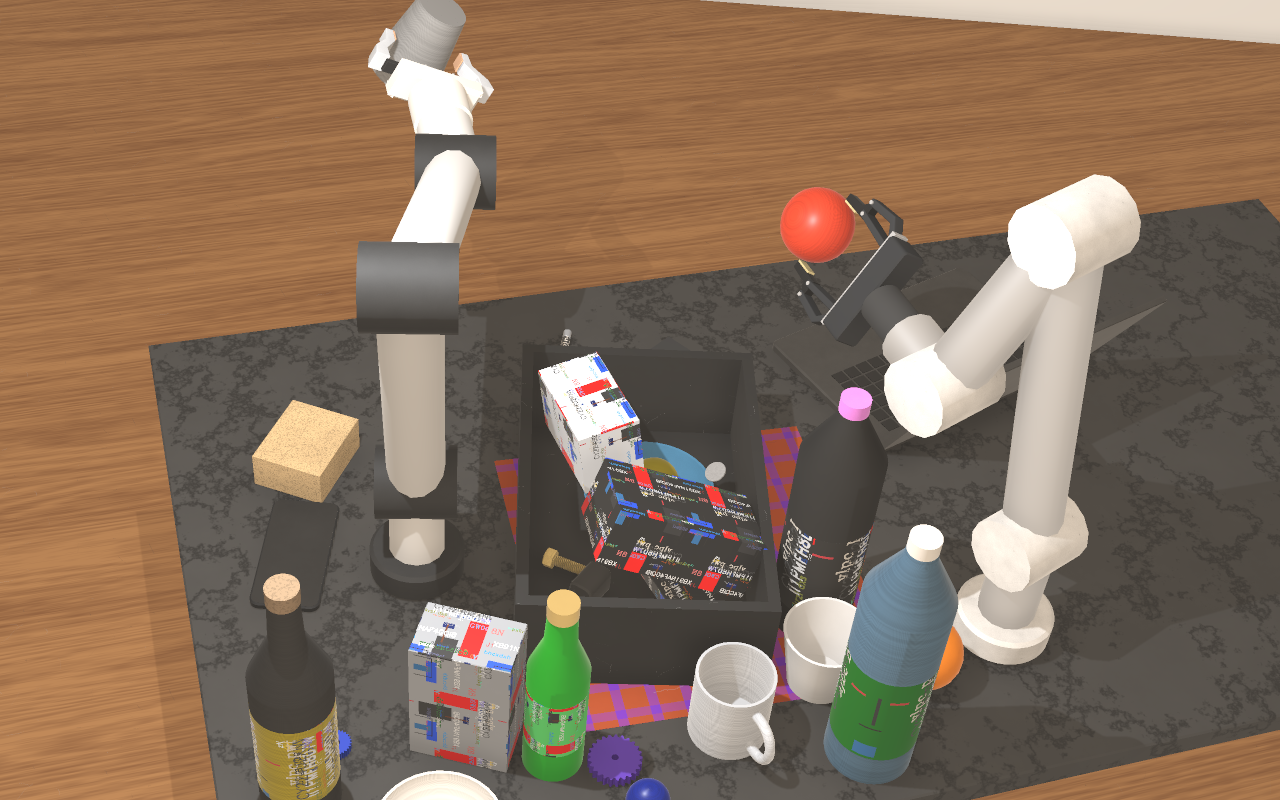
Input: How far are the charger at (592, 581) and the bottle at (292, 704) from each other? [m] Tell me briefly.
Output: Estimated: 0.42 metres.
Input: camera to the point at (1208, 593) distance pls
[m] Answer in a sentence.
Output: It's 1.93 metres away.
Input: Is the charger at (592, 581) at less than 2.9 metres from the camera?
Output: Yes.
